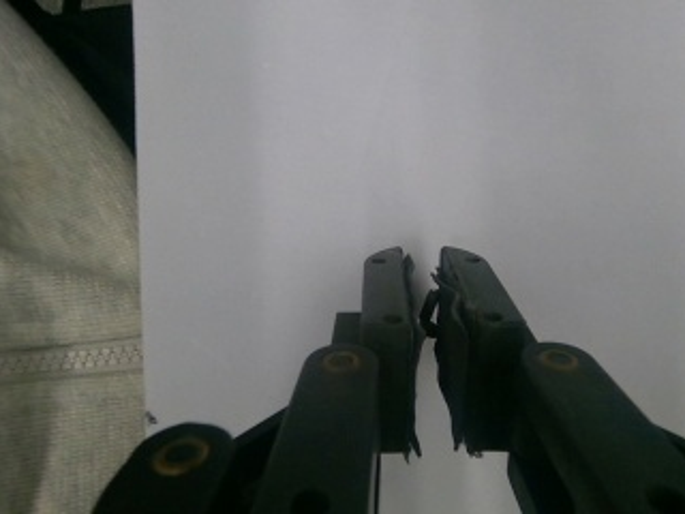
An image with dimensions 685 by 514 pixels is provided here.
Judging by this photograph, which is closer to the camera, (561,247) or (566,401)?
(566,401)

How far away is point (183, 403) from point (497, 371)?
8.6cm

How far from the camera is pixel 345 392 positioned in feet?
0.207

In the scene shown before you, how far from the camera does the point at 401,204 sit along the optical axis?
11.8cm

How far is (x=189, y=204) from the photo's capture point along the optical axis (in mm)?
123

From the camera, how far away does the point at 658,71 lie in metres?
0.111

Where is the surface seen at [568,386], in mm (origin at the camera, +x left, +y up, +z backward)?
(-31, -18, -62)

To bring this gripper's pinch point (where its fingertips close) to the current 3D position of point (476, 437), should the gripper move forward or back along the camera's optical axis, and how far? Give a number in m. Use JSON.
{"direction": "back", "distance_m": 0.034}

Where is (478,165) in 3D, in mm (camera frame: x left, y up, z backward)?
(-35, 23, -116)

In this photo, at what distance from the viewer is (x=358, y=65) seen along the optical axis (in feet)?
0.386

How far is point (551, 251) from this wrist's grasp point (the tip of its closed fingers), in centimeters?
3.6

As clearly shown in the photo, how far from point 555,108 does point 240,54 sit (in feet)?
0.266

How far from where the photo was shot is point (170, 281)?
12.4 centimetres

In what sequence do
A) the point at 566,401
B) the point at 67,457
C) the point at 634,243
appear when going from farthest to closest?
1. the point at 67,457
2. the point at 634,243
3. the point at 566,401

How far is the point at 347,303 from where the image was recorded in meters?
0.119

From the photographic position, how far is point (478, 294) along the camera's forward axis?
0.260ft

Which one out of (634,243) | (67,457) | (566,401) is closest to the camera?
(566,401)

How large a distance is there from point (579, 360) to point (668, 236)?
2.70 inches

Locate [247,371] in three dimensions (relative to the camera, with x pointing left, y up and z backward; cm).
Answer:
(2.4, -2.9, -12.2)

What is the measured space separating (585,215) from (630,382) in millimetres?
45

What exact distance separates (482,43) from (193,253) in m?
0.091

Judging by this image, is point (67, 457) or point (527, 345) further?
point (67, 457)

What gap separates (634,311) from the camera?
113 mm

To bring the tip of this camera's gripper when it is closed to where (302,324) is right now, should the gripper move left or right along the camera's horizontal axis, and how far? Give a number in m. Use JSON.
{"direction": "left", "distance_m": 0.028}

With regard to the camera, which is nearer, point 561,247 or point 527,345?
point 527,345

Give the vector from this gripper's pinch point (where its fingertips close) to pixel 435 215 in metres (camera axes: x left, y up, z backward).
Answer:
(-0.006, 0.017, -0.006)

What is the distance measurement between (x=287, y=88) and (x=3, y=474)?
0.140 m
